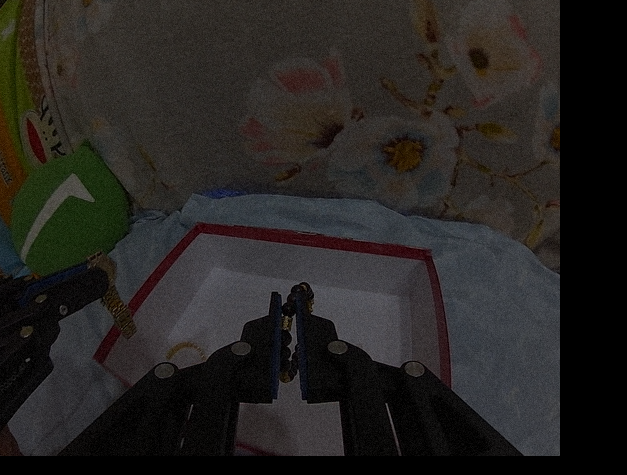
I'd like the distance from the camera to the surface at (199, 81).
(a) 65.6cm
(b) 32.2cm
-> (b)
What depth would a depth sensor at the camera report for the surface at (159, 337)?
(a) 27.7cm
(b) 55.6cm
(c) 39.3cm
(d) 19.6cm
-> (a)
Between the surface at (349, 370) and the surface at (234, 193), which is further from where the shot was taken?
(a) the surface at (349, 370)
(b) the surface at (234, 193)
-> (b)
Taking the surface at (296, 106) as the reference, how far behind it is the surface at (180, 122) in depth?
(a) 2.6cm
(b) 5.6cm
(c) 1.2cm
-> (b)
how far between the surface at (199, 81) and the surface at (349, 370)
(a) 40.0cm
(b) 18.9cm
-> (a)
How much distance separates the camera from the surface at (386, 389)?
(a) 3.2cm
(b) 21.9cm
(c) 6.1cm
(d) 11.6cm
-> (c)
